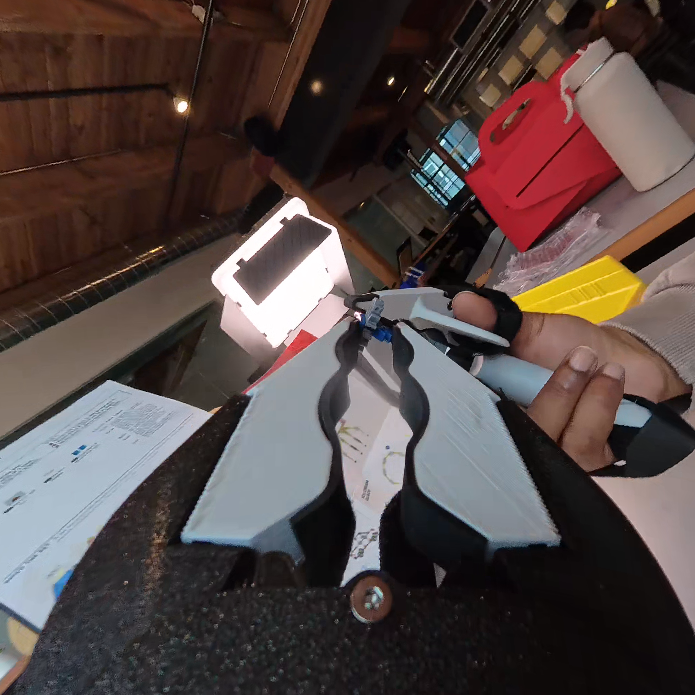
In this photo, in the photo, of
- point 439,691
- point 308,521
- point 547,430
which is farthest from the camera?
point 547,430

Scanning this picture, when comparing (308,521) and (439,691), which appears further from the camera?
(308,521)

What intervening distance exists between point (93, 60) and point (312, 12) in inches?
74.47

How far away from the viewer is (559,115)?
31.37 inches

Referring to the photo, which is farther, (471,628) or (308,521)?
(308,521)

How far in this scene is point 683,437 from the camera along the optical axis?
0.154 m

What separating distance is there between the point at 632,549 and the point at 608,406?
135 mm

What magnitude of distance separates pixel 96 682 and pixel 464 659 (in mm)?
45

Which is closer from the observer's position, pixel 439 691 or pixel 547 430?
pixel 439 691

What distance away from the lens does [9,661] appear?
1.295m

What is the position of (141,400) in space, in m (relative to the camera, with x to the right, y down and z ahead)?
(-0.326, 0.089, 0.622)

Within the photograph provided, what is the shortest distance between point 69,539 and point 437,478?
0.524 m

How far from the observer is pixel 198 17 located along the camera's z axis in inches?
115.32

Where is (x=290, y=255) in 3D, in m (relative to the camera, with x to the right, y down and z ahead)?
(-0.088, -0.145, 0.619)

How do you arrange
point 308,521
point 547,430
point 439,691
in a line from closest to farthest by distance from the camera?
point 439,691 → point 308,521 → point 547,430

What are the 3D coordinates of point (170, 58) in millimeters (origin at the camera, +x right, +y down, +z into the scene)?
(-1407, -2332, 3280)

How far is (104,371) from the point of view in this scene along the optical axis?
12.251 feet

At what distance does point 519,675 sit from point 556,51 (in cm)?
691.6

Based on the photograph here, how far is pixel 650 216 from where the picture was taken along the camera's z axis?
1.751 feet

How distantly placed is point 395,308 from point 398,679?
152 millimetres

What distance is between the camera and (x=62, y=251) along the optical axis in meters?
3.885

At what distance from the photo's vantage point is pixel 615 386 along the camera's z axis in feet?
0.558

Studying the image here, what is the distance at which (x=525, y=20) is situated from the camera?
4.997 metres
